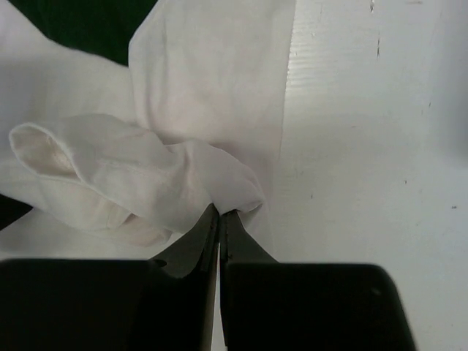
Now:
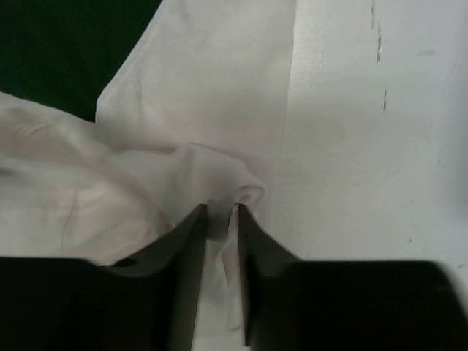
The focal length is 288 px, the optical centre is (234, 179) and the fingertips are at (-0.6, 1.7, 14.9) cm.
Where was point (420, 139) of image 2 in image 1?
[412, 84]
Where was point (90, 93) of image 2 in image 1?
[122, 37]
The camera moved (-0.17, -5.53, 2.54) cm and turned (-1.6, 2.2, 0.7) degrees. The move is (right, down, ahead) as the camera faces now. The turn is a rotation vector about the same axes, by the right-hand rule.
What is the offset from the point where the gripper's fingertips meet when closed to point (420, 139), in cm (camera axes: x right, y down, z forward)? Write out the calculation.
Same point in image 1: (412, 84)
Lens distortion: small
Without the rotation = (412, 84) rotated by (1.6, -2.2, -0.7) degrees = (397, 75)
Disparity in y = 75 - 139 = -64 px
Pixels from centre = 75 - 179 = -104 px
Depth = (focal length * move down - pixels from centre * move ahead) / disparity = (288 * (-5.53) - (-104) * 2.54) / (-64) = (-1592.64 - (-264.16)) / (-64) = -1328.48 / (-64) = 20.8 cm
Right of the camera ≈ 13.7 cm
Down from the camera ≈ -3.0 cm
Offset = (right, down, depth) - fingertips = (13.7, -3.0, 20.8) - (-0.6, 1.7, 14.9) = (14.3, -4.7, 5.9) cm
Between the fingers? no
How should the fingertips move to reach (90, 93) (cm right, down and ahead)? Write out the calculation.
Same point in image 1: (122, 37)
Lens distortion: small
Without the rotation = (122, 37) rotated by (1.6, -2.2, -0.7) degrees = (105, 26)
Disparity in y = 26 - 93 = -67 px
Pixels from centre = 26 - 179 = -153 px
Depth = (focal length * move down - pixels from centre * move ahead) / disparity = (288 * (-5.53) - (-153) * 2.54) / (-67) = (-1592.64 - (-388.62)) / (-67) = -1204.02 / (-67) = 18.0 cm
Right of the camera ≈ -9.2 cm
Down from the camera ≈ -5.4 cm
Offset = (right, down, depth) - fingertips = (-9.2, -5.4, 18.0) - (-0.6, 1.7, 14.9) = (-8.6, -7.1, 3.1) cm
Between the fingers? no
